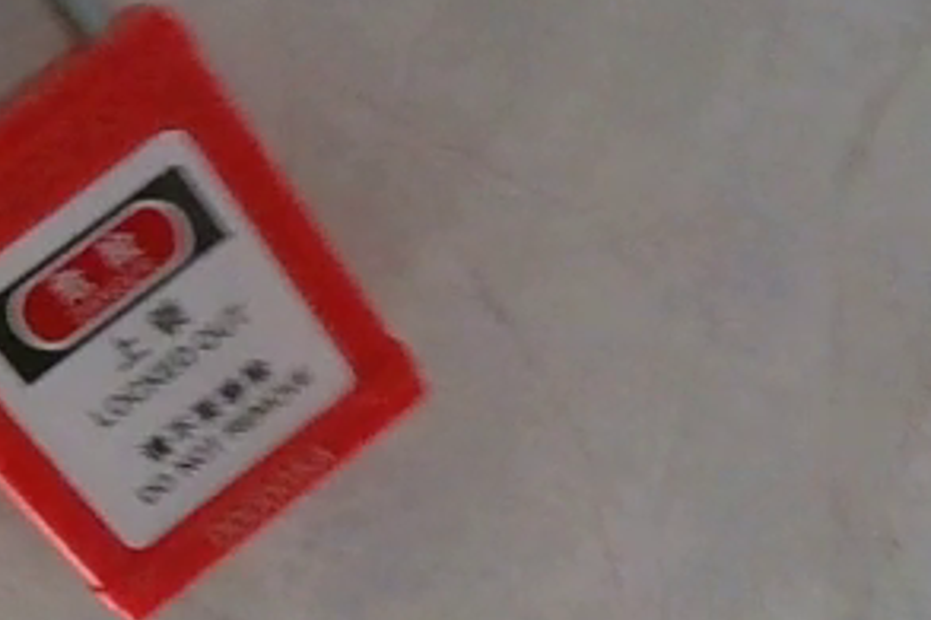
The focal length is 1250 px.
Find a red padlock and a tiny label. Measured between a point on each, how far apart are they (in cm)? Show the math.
Red padlock: at (100, 278), depth: about 11.1 cm
Tiny label: at (141, 332), depth: about 11.4 cm
Gap across the image: about 0.6 cm
Depth gap = 11.4 - 11.1 = 0.3 cm
Total distance = sqrt(gap across the image^2 + depth gap^2) = sqrt(0.6^2 + 0.3^2) = 0.7 cm
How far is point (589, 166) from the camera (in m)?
0.148
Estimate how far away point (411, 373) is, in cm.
12.6
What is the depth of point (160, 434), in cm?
11.8
